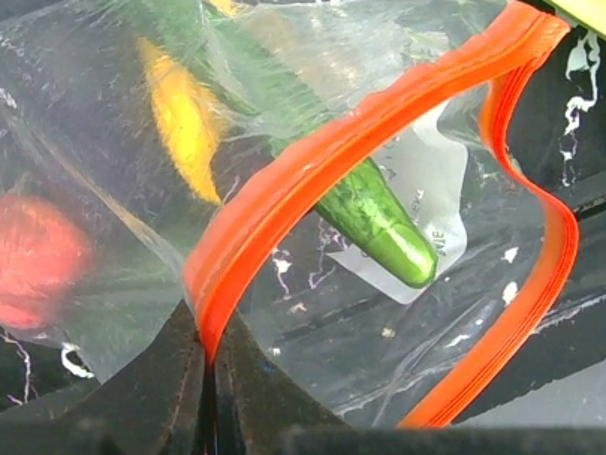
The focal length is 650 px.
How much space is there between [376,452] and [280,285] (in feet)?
1.224

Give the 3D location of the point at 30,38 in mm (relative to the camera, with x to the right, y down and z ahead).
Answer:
(-132, -92, 301)

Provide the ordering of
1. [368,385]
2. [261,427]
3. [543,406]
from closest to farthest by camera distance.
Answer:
[261,427] → [368,385] → [543,406]

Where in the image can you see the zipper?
[344, 153]

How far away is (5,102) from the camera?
30.8cm

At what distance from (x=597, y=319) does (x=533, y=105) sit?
0.570 ft

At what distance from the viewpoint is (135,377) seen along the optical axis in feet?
0.301

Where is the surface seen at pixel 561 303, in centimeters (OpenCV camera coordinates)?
(17.9, 5.3, 47.8)

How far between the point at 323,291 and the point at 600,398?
10.03 inches

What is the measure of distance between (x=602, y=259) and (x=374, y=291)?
170 mm

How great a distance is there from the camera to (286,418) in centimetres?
8.1

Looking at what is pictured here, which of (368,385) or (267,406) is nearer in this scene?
(267,406)

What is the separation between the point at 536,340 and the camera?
482mm

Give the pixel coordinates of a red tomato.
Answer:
(27,258)

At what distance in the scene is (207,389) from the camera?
100mm

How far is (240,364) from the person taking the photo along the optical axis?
10.0cm

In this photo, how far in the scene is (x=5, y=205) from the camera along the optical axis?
0.318 metres

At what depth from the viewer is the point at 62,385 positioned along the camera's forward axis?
386 millimetres

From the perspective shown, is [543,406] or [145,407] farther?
[543,406]
